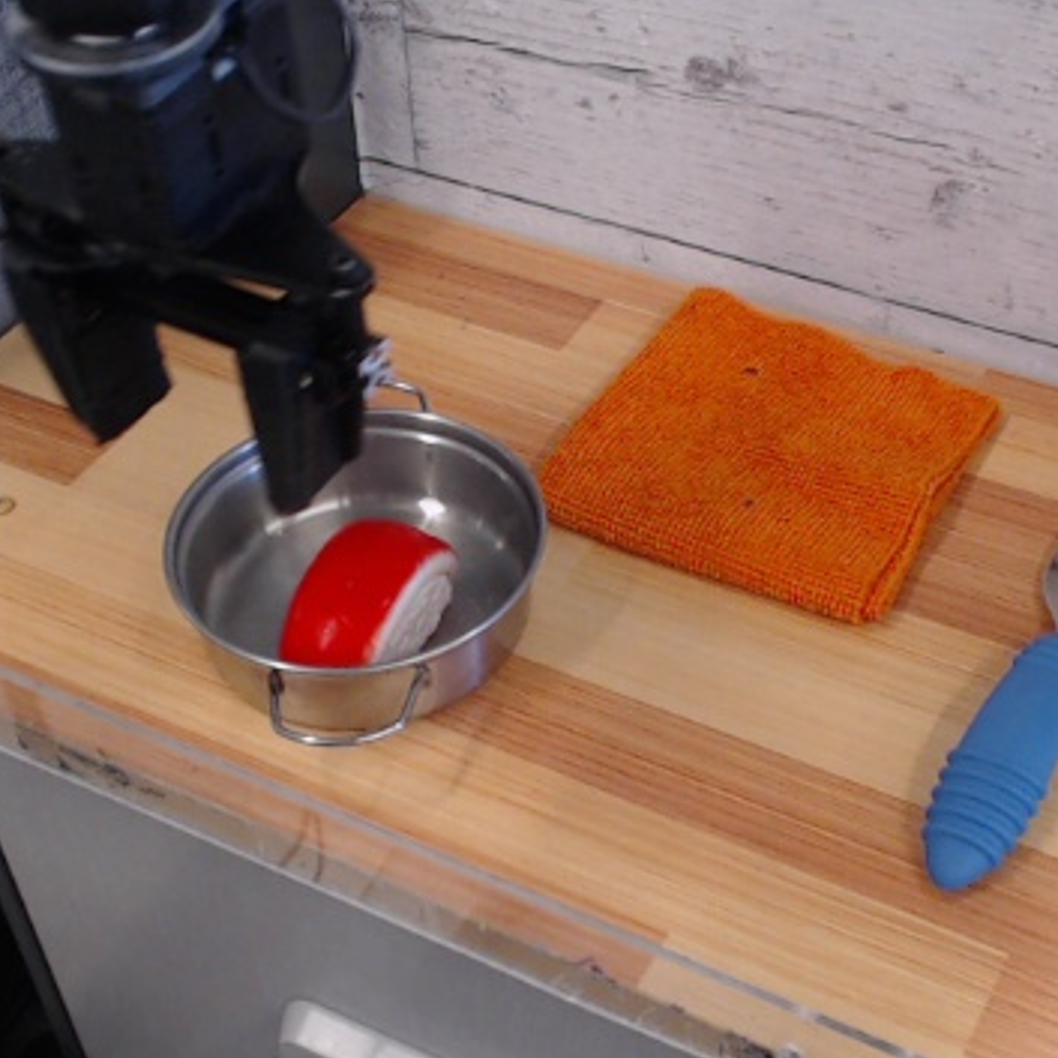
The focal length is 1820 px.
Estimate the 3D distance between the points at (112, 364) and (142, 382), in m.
0.013
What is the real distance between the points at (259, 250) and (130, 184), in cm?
2.8
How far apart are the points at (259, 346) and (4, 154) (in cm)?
7.8
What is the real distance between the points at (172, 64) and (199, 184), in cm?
3.1
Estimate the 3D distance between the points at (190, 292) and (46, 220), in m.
0.038
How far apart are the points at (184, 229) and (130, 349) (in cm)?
6.9
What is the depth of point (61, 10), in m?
0.334
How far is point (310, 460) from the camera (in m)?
0.392
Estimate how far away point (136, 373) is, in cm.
43.2
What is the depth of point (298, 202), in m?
0.379
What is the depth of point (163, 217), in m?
0.361
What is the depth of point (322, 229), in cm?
37.2
